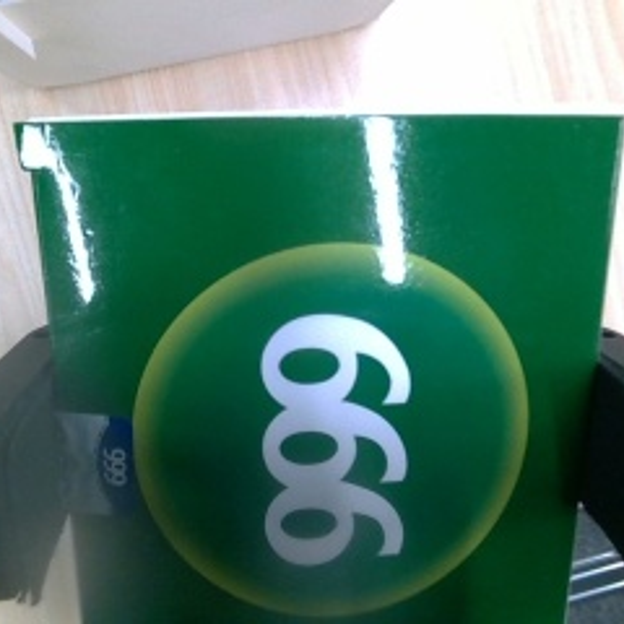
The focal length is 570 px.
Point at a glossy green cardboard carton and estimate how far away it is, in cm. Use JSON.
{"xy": [326, 274], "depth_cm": 7.3}
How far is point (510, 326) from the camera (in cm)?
7.5
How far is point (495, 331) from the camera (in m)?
0.075
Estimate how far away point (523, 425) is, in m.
0.078
